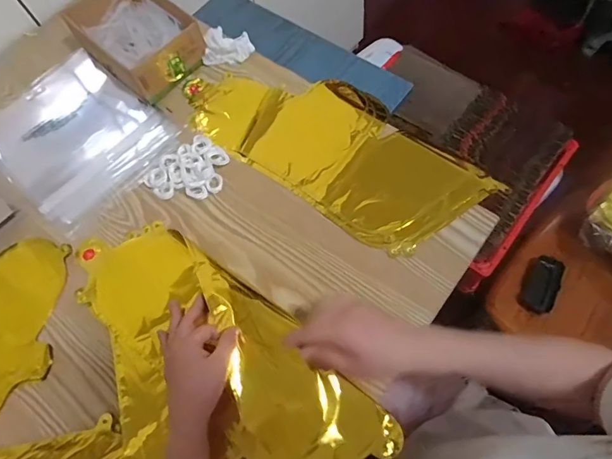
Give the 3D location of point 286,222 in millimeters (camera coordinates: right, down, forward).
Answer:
(-25, -10, 561)

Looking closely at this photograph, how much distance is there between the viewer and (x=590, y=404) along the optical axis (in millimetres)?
365

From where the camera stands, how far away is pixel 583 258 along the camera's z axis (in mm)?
843

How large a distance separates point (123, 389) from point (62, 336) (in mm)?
105

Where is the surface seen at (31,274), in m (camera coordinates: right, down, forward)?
(-0.348, 0.056, 0.564)

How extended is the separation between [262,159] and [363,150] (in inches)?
5.53

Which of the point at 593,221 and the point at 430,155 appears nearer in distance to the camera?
the point at 430,155

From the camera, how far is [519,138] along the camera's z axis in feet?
2.740

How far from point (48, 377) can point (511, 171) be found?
32.22 inches

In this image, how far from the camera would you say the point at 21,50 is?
2.471ft

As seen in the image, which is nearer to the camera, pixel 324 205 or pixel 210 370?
pixel 210 370

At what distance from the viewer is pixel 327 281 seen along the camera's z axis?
1.713ft

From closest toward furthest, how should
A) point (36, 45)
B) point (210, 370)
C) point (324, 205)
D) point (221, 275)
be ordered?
1. point (210, 370)
2. point (221, 275)
3. point (324, 205)
4. point (36, 45)

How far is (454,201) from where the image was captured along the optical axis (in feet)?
1.789

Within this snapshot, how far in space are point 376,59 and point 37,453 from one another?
1.106 m

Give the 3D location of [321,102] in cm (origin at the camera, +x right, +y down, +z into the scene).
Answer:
(2.3, -18.7, 63.0)

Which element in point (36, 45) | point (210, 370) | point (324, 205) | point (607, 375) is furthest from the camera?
point (36, 45)

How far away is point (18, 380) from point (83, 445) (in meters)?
0.116

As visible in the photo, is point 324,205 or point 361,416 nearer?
point 361,416

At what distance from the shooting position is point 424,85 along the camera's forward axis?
872 mm

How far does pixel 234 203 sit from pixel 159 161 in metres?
0.128

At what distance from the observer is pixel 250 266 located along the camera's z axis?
0.537 metres

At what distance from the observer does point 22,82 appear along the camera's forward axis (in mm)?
714
